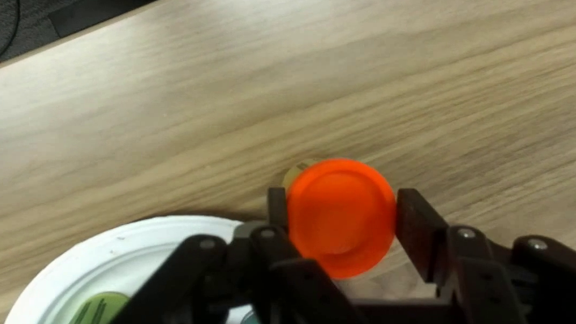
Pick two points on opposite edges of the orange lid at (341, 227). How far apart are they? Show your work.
True size ≈ 5.0 cm
Endpoints: (341, 158), (341, 278)
Size in the image = 278 - 158 = 120 px
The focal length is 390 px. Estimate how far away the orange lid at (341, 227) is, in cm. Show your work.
Distance = focal length × true size / size in the image = 390 × 5.0 / 120 = 16.2 cm
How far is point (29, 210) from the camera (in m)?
0.228
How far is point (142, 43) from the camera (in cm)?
21.6
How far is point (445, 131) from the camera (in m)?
0.244
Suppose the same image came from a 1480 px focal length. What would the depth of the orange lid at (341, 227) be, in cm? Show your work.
Distance = focal length × true size / size in the image = 1480 × 5.0 / 120 = 61.7 cm
